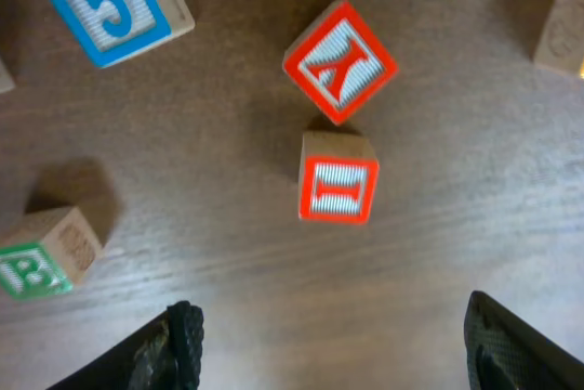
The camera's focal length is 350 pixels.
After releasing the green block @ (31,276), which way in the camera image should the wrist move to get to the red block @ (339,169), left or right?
right
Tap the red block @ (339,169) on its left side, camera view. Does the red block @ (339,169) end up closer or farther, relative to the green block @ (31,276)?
farther
